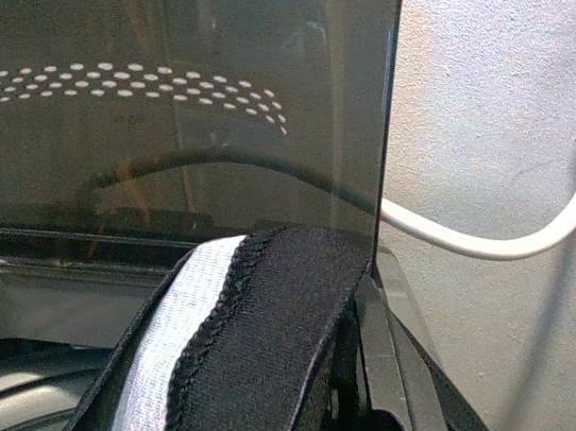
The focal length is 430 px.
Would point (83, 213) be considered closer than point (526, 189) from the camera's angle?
Yes

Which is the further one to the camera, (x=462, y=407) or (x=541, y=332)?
(x=541, y=332)

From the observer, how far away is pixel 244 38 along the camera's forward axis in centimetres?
32.4

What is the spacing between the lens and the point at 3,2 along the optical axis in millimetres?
323

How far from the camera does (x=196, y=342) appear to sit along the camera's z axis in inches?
2.79

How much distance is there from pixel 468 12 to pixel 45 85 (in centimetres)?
43.6

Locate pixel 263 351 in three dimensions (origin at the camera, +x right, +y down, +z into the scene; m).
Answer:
(-0.004, 0.022, 0.069)

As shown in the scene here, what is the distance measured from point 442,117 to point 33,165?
16.96 inches

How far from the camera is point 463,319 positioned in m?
0.567

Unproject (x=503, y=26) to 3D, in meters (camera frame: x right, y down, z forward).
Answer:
(0.240, -0.211, 0.484)

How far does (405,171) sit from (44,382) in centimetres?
44.0

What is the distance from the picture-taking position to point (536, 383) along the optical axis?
0.582m

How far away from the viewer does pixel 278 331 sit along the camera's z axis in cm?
7.1

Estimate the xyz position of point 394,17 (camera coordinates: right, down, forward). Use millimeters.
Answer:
(75, -139, 303)

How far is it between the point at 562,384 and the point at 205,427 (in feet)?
2.206

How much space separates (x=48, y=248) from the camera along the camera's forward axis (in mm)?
370

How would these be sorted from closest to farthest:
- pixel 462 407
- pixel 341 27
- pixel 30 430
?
pixel 462 407
pixel 341 27
pixel 30 430

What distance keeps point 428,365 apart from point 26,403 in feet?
1.365

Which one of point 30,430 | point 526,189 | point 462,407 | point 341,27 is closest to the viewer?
point 462,407

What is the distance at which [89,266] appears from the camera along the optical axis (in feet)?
1.197

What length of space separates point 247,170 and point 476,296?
370mm

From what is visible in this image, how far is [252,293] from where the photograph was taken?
7.7cm
